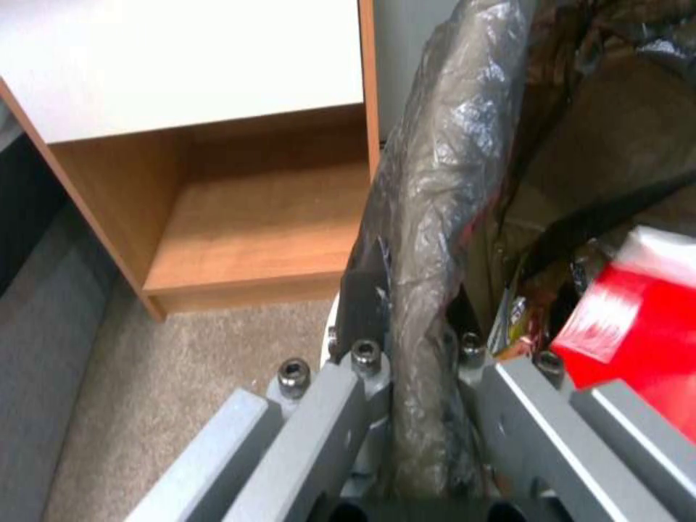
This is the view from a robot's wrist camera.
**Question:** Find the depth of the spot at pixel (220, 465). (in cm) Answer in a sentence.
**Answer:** The distance from the camera to the spot at pixel (220, 465) is 7 centimeters.

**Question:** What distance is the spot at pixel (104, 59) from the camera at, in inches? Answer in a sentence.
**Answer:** The depth of the spot at pixel (104, 59) is 12 inches.

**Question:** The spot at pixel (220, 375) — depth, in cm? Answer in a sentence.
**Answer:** The depth of the spot at pixel (220, 375) is 47 centimeters.

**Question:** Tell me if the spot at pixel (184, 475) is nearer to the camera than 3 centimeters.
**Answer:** Nope

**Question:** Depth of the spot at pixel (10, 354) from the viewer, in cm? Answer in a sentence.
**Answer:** Relative to the camera, the spot at pixel (10, 354) sits at a depth of 37 centimeters.

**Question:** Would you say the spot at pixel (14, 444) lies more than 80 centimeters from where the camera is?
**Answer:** Nope

